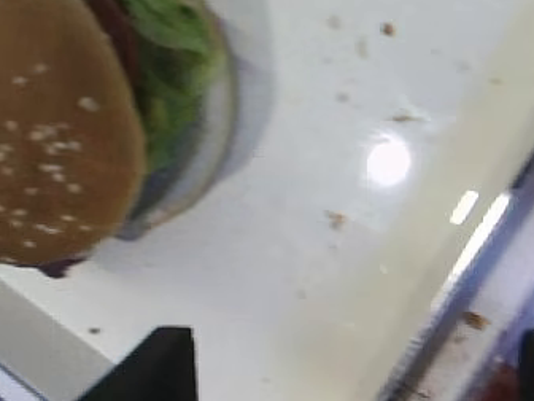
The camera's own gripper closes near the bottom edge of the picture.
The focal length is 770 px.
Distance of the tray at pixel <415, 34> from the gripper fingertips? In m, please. 0.131
